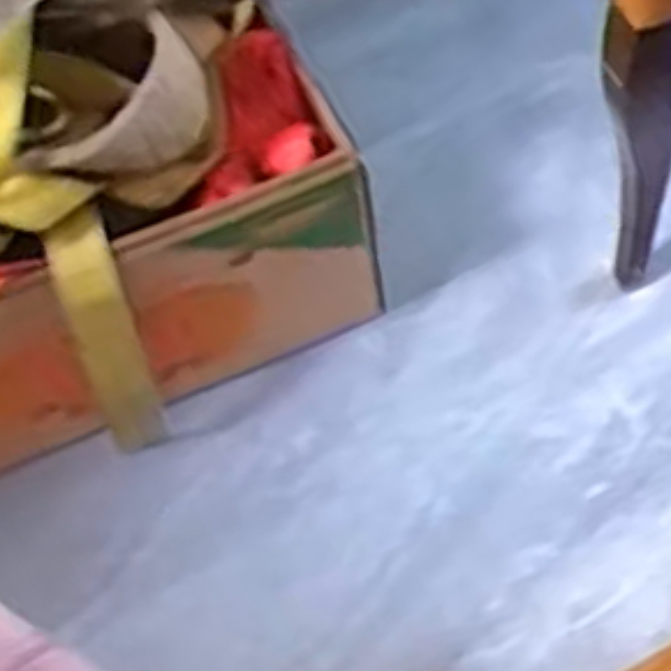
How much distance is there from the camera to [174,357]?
125.9 centimetres

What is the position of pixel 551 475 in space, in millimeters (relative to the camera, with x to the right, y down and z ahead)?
(197, 127, 1235)

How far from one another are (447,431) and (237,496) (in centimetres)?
20.6

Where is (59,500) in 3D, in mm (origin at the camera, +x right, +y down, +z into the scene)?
(-252, 151, 1252)

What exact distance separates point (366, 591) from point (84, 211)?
40.2 centimetres

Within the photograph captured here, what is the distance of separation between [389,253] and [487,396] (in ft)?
0.587

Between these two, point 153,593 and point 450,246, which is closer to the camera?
point 153,593

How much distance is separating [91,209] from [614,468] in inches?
20.17

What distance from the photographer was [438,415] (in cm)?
128.0

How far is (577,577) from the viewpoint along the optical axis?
1.162 m

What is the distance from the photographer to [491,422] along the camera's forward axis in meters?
1.275

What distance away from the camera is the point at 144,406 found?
127.9cm

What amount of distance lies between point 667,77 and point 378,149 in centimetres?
43.3

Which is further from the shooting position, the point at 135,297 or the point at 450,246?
the point at 450,246

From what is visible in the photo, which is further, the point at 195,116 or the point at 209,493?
the point at 209,493

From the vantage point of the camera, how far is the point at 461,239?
1.390m

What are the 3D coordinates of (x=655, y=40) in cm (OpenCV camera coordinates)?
(25.0, -22.9, 108.2)

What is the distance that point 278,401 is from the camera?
130.9 cm

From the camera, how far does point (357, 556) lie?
1.214 metres

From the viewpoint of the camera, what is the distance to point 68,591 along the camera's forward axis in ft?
3.966

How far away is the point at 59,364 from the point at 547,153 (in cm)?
55.9
